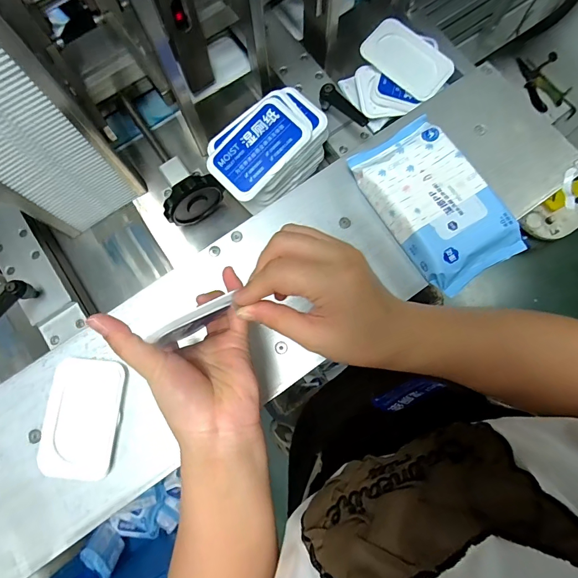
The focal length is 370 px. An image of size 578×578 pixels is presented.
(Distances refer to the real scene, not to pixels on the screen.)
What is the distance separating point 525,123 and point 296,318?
38.7 cm

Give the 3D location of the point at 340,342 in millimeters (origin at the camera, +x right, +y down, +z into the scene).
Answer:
(33, 35, 240)

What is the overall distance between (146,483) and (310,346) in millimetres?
259

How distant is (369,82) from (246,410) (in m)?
0.434

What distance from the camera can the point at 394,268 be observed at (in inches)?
16.60

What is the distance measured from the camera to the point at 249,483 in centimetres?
25.0

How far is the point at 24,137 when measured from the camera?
333mm

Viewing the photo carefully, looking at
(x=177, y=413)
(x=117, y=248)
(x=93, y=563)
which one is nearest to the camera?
(x=177, y=413)

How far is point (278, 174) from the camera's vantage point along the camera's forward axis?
417 millimetres

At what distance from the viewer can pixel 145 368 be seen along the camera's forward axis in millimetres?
250

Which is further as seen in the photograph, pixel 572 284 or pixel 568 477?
pixel 572 284

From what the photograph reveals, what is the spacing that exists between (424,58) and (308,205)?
25.7cm

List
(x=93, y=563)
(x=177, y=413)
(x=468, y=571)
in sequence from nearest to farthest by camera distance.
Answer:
1. (x=468, y=571)
2. (x=177, y=413)
3. (x=93, y=563)

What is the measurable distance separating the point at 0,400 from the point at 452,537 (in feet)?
1.430

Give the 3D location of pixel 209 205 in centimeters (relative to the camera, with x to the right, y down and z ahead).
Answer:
(-9.6, -10.2, 45.3)

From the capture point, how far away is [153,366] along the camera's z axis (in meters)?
0.251

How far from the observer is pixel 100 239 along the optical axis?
1.587 feet

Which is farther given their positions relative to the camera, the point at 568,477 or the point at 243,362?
the point at 243,362

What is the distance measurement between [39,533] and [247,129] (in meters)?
0.464

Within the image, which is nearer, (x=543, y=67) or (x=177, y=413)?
(x=177, y=413)

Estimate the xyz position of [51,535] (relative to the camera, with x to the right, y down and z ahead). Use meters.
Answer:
(-0.231, 0.240, 0.364)

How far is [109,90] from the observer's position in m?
0.448

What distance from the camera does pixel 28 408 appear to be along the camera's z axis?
39.3cm
